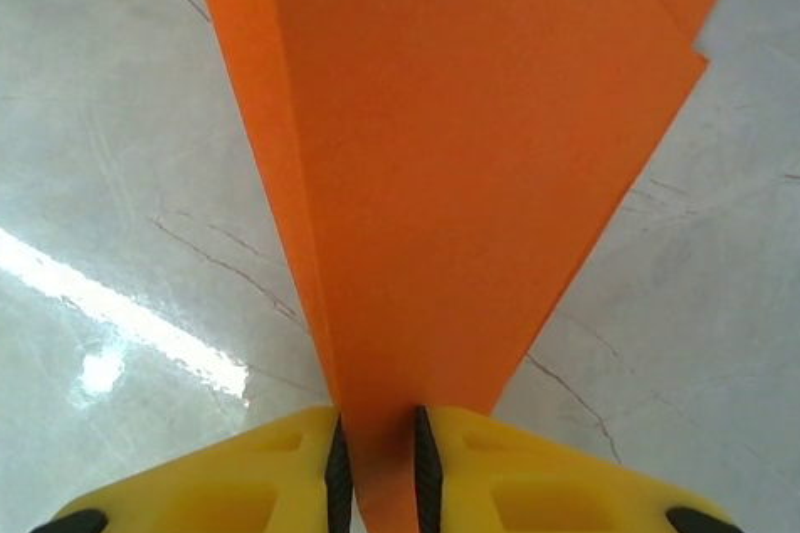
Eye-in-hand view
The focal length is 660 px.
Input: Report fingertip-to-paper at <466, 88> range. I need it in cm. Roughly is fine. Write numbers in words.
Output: Five centimetres.
